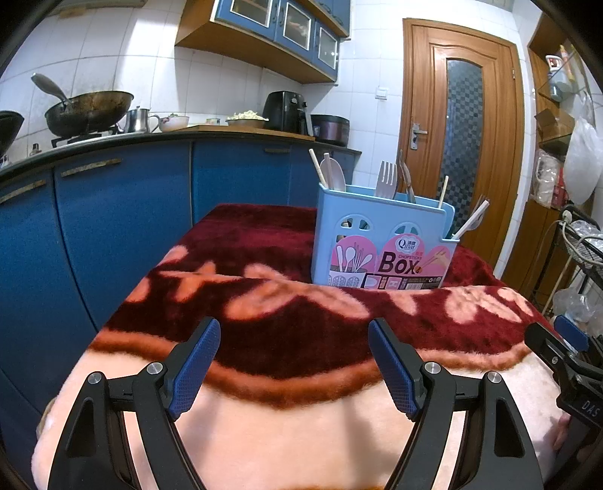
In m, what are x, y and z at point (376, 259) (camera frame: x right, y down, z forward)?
(0.089, 0.002, 0.249)

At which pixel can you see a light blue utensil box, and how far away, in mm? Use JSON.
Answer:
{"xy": [381, 241], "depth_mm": 241}

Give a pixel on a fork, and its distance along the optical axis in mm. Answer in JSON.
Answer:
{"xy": [386, 181], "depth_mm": 223}

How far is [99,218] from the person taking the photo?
0.38 m

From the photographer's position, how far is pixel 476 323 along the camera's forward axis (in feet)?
0.66

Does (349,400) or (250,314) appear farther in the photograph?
(250,314)

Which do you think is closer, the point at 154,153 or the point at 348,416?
the point at 348,416

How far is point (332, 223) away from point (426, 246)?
0.12 m

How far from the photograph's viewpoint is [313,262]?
0.29 m

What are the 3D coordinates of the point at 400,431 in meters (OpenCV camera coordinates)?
(0.067, 0.111, 0.108)

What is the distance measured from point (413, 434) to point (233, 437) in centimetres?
10.6

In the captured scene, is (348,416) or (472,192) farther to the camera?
(472,192)

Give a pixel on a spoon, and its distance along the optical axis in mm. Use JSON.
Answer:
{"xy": [334, 175], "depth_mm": 261}

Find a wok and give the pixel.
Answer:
(90, 109)

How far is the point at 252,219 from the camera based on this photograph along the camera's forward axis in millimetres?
449

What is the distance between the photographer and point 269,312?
21.0 cm

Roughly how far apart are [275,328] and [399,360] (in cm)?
13.1

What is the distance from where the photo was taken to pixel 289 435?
10.9 cm

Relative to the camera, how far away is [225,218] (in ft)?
1.46

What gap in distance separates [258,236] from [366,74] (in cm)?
158.9

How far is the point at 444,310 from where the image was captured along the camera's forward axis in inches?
8.91
